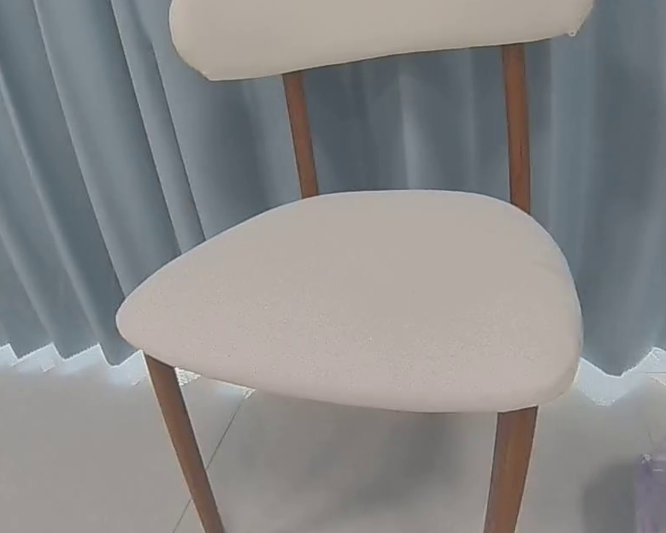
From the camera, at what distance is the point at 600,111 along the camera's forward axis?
24.63 inches

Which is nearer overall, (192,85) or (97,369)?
(192,85)

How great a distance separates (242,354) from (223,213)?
1.587 ft

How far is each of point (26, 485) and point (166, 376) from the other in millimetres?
668

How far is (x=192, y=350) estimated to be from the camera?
1.067 feet

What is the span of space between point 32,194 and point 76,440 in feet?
1.87

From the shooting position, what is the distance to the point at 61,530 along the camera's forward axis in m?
0.63

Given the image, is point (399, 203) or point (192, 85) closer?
point (399, 203)

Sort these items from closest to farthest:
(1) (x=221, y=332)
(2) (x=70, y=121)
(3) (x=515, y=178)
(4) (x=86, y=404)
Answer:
(1) (x=221, y=332), (3) (x=515, y=178), (2) (x=70, y=121), (4) (x=86, y=404)

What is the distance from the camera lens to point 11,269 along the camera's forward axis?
100.1 cm

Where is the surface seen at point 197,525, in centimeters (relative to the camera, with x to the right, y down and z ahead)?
(-22.4, 43.0, 63.7)

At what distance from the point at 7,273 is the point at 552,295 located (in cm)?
123.4

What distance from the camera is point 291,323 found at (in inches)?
13.04

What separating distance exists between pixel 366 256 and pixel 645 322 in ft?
2.22

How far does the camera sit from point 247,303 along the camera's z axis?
36.5 cm

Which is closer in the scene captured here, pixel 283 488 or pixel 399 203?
pixel 399 203

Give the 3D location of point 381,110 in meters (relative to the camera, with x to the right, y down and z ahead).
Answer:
(0.079, -0.249, 0.704)

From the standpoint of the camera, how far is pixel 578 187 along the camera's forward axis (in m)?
0.69

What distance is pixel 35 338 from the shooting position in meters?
1.10

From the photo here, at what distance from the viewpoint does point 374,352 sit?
0.29m

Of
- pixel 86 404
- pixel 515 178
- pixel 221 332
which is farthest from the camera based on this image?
pixel 86 404

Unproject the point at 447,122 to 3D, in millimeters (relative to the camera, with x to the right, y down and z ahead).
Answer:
(183, -231, 698)

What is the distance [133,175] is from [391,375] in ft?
2.20
